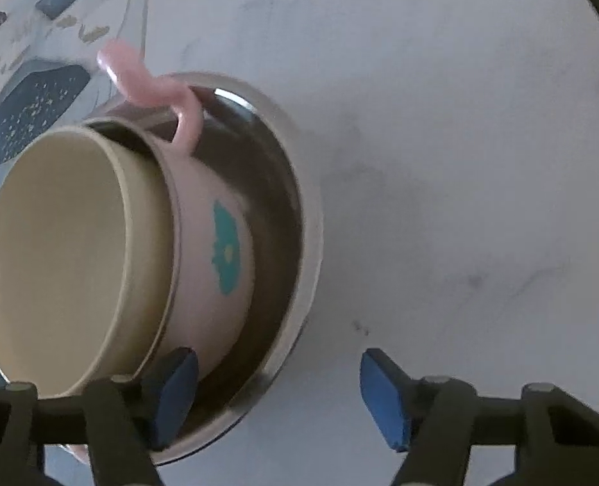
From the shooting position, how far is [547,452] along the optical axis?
0.062 meters

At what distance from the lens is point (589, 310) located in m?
0.176

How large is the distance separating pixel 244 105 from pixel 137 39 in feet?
0.671

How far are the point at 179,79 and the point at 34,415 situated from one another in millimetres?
184

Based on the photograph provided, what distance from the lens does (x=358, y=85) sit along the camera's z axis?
9.92 inches

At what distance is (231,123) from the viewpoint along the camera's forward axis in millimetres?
214

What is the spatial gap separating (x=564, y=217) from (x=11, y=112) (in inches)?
18.04

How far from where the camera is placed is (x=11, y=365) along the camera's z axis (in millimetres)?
159

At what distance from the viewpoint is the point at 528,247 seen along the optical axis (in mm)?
194

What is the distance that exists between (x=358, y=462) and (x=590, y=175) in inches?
6.64

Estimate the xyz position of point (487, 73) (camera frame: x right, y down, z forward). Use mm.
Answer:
(99, -89, 225)

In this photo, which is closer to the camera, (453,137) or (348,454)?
(348,454)

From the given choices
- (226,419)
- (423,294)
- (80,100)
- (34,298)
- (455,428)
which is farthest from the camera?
(80,100)

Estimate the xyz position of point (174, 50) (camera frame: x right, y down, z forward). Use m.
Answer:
(-0.090, -0.141, 0.319)

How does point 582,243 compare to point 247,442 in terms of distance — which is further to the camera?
point 247,442

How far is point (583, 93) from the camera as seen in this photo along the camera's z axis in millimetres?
203

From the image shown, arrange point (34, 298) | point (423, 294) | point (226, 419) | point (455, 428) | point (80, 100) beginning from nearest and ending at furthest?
1. point (455, 428)
2. point (226, 419)
3. point (34, 298)
4. point (423, 294)
5. point (80, 100)

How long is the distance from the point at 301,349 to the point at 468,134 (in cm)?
13.2

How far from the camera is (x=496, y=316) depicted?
191 mm

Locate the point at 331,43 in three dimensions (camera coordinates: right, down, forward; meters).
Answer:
(0.020, -0.119, 0.268)

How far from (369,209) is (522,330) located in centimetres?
9.1

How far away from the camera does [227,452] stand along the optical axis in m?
0.214

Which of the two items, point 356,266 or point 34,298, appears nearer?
point 34,298
